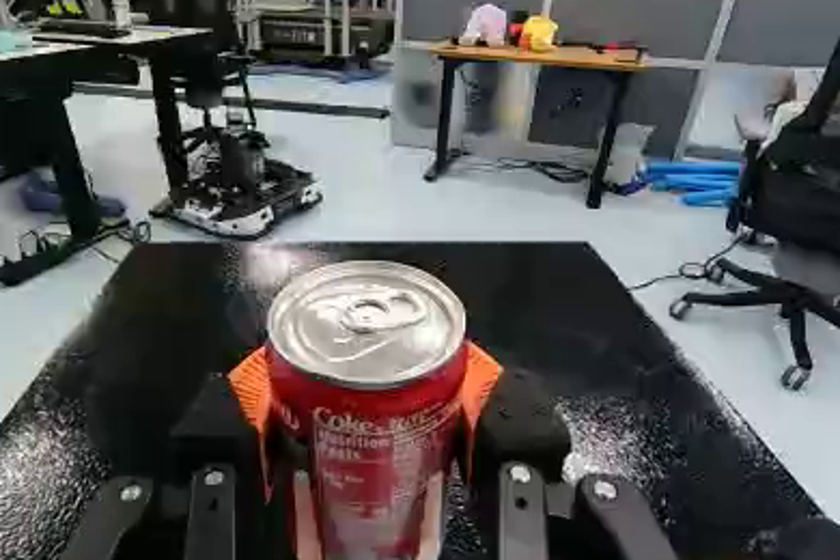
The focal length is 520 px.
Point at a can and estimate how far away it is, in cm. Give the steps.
Position in the image: (369, 334)
Opposite edges: (285, 429), (455, 429)
Apparent span = 455 - 285 = 170 px
Real span ≈ 4.6 cm
Depth = focal length × real span / apparent span = 520 × 4.6 / 170 = 14.1 cm
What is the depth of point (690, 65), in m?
2.706
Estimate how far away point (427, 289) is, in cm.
15.3
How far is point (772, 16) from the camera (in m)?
2.511
